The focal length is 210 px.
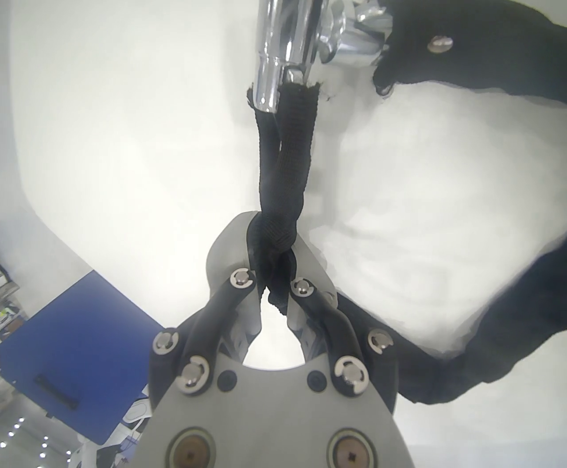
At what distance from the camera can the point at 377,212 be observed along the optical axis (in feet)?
0.382

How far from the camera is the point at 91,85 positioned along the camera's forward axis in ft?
0.431

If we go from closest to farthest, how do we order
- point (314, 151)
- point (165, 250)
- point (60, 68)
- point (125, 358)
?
point (314, 151) → point (60, 68) → point (165, 250) → point (125, 358)

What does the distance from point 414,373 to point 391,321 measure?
1.58 inches

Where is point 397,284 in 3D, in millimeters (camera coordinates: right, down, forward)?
(79, 32, 136)

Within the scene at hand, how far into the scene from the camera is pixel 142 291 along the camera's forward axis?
290mm

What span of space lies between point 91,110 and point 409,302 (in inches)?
10.27

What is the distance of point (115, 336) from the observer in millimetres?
682

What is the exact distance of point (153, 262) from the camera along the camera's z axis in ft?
0.764

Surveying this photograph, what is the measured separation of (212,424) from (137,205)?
0.188 m

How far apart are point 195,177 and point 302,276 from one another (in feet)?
0.328

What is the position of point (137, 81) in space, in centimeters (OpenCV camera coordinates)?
(-8.3, -9.2, 12.0)

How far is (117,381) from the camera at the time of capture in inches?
24.97

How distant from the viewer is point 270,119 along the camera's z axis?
0.081 m

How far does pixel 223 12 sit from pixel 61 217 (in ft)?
1.003

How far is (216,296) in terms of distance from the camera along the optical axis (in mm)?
88

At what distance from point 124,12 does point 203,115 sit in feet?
0.220

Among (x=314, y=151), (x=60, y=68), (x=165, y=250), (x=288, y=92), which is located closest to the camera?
(x=288, y=92)

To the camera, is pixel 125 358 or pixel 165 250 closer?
pixel 165 250

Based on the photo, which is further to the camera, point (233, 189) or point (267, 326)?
point (267, 326)

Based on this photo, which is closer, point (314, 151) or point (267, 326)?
point (314, 151)

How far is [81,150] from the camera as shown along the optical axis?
6.71 inches

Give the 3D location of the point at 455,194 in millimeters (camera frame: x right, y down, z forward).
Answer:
(86, -19, 98)
